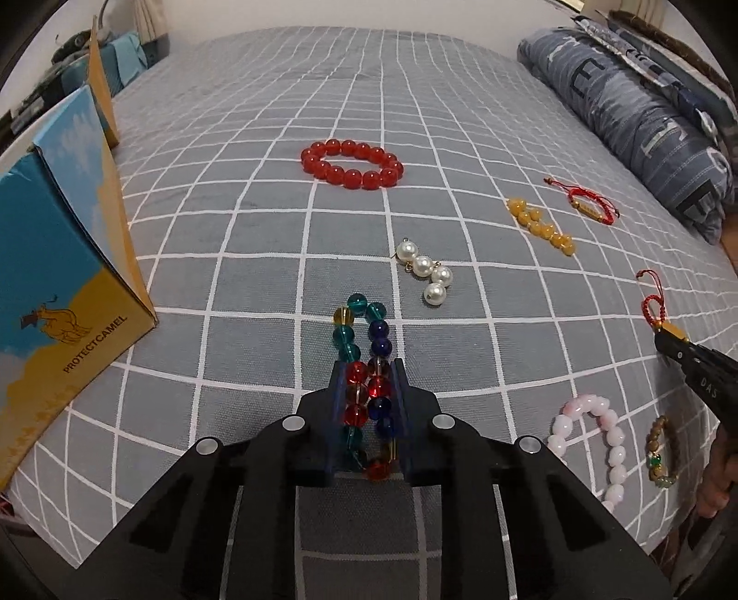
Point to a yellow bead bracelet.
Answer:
(542, 225)

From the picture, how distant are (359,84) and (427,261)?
41.2cm

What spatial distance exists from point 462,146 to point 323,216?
0.190 meters

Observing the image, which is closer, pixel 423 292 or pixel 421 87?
pixel 423 292

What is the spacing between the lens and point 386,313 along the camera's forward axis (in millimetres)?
140

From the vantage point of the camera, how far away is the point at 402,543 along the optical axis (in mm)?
82

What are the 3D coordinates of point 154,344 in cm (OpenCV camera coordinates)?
(-11.3, 2.2, 11.9)

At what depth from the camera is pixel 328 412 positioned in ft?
0.255

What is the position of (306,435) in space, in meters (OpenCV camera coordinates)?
(-0.016, 0.035, 0.068)

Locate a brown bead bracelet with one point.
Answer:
(662,454)

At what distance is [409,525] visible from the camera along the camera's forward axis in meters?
0.087

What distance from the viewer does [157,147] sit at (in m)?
0.225

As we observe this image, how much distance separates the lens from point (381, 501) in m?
0.093

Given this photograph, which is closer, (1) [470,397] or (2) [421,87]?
(1) [470,397]

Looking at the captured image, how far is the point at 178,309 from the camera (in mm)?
130

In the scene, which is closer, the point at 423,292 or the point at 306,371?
the point at 306,371

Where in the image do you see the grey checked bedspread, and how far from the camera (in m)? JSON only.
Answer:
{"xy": [230, 216], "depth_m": 0.164}

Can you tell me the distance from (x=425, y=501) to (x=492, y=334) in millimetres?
88

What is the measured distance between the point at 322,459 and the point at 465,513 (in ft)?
0.118

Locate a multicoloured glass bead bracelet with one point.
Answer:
[364,336]

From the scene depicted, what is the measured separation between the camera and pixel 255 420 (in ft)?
0.355

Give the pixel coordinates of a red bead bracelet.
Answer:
(352,164)
